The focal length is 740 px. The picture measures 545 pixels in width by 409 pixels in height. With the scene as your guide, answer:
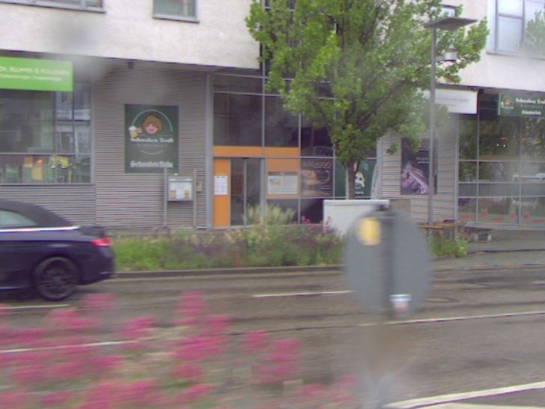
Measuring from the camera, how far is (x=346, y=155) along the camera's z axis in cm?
2410

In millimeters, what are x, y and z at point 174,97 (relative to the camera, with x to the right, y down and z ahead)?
(-3536, -3681, 26155)

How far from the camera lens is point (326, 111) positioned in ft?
79.4

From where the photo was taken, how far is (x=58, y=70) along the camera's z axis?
22528mm

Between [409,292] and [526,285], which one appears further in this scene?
[526,285]

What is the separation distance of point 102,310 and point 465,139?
109 feet

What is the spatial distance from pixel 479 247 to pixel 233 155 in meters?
12.5

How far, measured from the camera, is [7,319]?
8.29 m

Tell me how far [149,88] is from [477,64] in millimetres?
13955

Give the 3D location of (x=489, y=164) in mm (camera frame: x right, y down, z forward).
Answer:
(11260, -2004, 38536)

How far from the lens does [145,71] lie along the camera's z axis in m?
25.6

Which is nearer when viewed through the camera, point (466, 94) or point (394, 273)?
point (394, 273)

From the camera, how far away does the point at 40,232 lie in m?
10.4

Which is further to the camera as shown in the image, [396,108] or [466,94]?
[466,94]

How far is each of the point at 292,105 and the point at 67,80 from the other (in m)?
6.98

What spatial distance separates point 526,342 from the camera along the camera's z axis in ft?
25.2

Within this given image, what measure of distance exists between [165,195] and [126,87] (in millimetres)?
3860

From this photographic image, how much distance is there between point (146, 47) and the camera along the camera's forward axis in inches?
938

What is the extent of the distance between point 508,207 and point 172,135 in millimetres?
16885

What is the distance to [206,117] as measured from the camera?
1051 inches

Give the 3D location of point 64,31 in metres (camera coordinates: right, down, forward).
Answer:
(-6.44, -5.13, 22.50)

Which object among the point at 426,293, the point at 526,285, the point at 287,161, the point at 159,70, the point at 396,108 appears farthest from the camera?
the point at 287,161

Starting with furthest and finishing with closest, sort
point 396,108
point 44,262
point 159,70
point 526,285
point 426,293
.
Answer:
point 159,70, point 396,108, point 526,285, point 44,262, point 426,293
